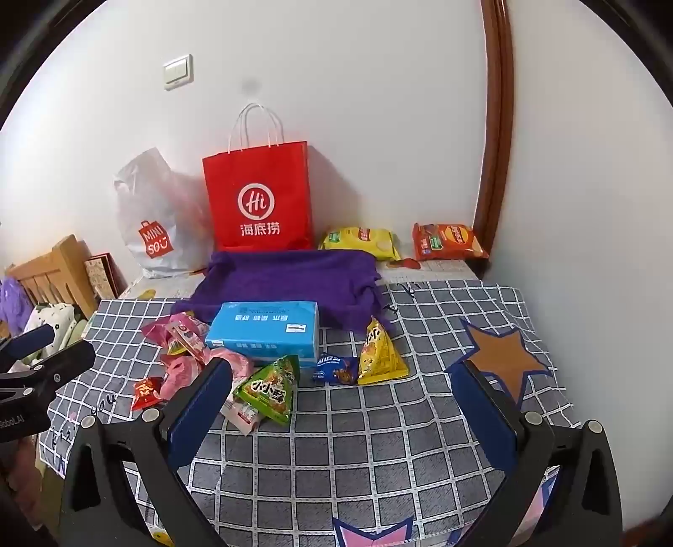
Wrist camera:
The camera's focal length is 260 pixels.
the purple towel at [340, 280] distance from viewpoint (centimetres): 52.8
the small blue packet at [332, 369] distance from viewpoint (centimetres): 33.2
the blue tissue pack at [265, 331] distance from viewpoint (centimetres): 33.3
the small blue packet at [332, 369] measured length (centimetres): 5.6
